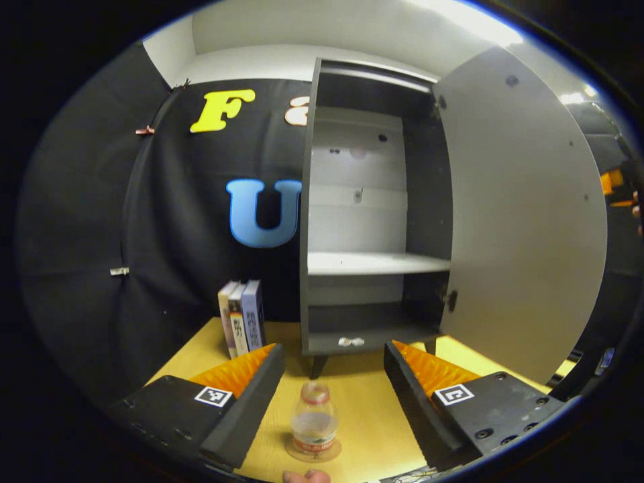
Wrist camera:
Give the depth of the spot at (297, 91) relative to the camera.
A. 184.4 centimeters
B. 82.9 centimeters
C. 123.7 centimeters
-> B
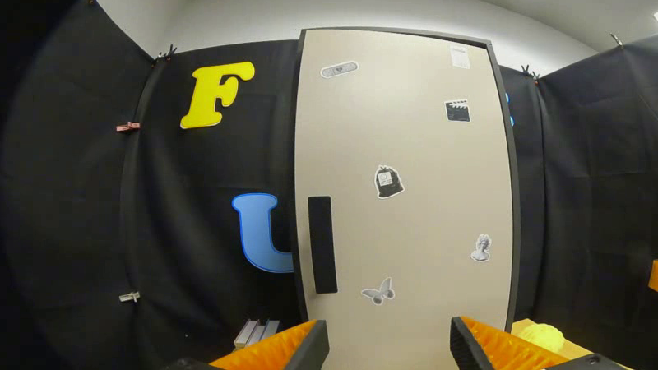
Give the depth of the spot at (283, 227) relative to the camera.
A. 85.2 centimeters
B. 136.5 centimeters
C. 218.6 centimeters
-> A
